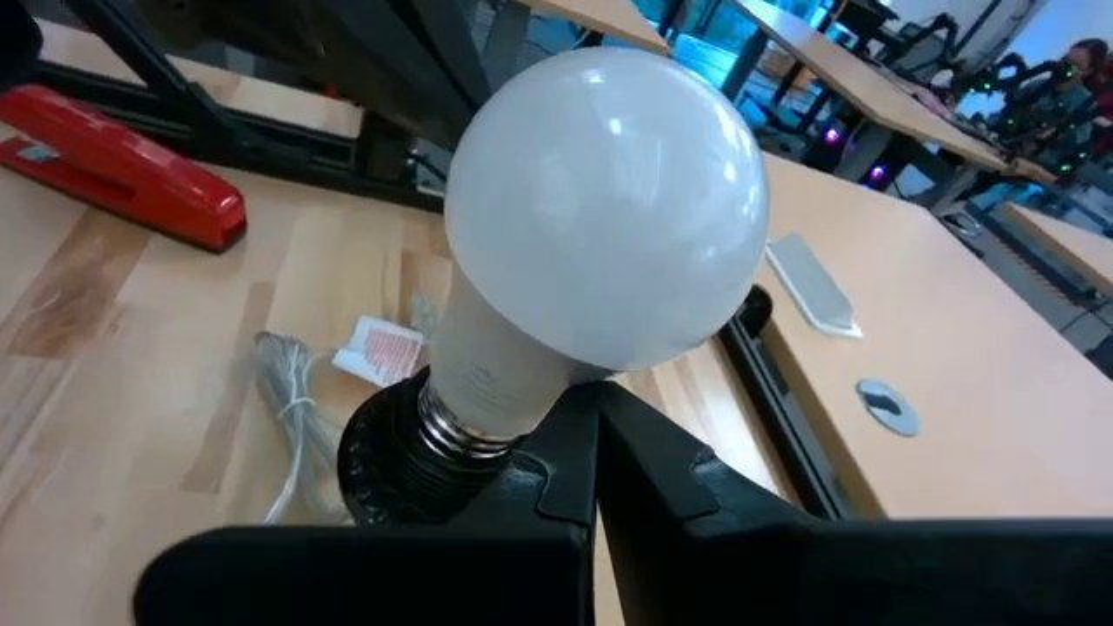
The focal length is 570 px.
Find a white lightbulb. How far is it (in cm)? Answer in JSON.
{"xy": [609, 200], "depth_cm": 8.5}
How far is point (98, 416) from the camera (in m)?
0.315
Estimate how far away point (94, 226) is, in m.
0.407
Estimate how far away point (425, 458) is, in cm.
12.7
